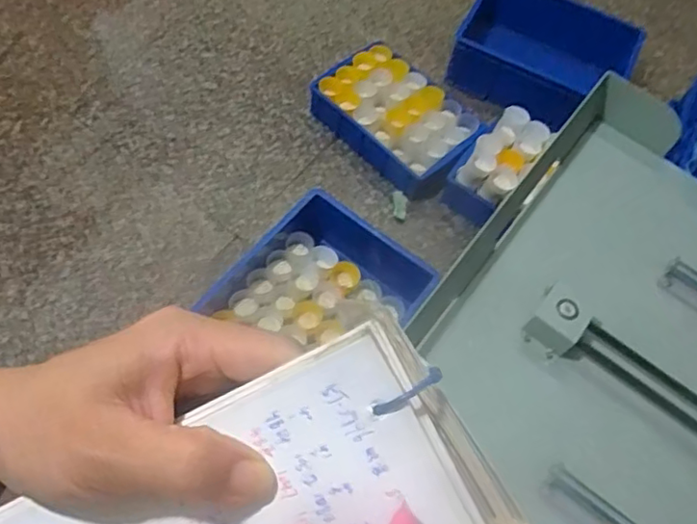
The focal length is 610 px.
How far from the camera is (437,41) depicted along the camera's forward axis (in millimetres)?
1771

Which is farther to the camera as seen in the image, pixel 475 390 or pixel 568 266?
pixel 568 266

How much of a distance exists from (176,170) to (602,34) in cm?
113.3

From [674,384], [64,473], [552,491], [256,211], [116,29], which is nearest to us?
[64,473]

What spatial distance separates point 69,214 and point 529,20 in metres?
1.212

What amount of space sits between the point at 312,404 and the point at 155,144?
142.9cm

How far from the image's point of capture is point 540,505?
69.3 centimetres

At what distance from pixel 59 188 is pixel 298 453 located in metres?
1.410

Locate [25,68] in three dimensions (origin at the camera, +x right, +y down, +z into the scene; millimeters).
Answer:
(-820, -490, 1561)

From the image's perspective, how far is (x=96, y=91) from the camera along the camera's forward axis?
157.6 cm

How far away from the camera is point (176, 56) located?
1635 mm

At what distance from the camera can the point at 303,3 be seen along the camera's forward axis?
5.880 feet

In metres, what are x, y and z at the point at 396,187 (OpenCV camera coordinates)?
(0.116, -0.182, 1.502)

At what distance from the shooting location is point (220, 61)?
5.471 feet

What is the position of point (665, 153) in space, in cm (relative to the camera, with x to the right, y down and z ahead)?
(48.3, -16.5, 93.6)

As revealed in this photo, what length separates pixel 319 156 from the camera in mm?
1566

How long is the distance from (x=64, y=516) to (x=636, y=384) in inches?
28.26

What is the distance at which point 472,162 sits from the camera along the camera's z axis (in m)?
1.417

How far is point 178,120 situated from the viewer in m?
1.552

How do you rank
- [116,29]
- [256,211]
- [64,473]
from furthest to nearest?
1. [116,29]
2. [256,211]
3. [64,473]

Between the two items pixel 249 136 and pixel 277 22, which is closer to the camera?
pixel 249 136

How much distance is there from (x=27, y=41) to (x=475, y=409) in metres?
1.484

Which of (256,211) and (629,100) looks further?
(256,211)
